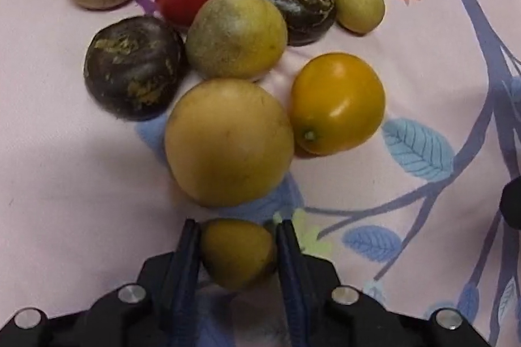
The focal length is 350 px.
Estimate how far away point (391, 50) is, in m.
0.166
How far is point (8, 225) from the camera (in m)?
0.115
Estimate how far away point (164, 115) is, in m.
0.139
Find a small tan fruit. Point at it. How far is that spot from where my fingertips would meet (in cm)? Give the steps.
Where the fingertips would meet: pixel (235, 232), depth ≈ 13.1 cm
Small tan fruit: pixel (237, 252), depth ≈ 10.8 cm
Forward = object depth − fingertip depth = 10.8 − 13.1 = -2.3 cm
Right of the fingertips ≈ 0.1 cm
Down from the fingertips ≈ 0.1 cm
Distance = √(forward² + right² + down²) = √((-2.3)² + 0.1² + 0.1²) = 2.3 cm
